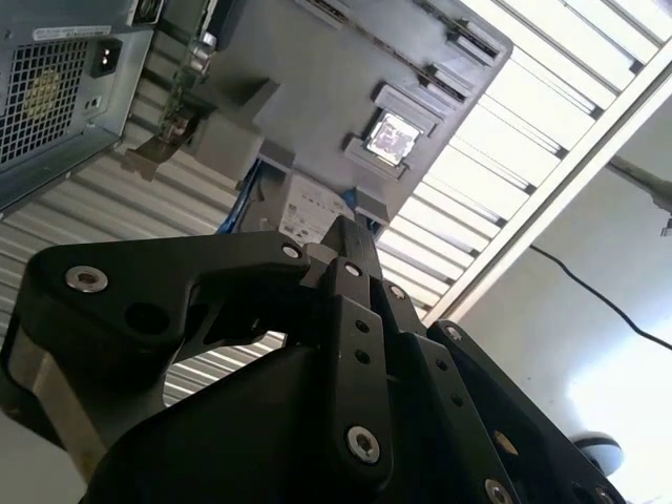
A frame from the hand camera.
To fit around the square silver processor at <393, 137>, the fingers should spread 3.5 cm.
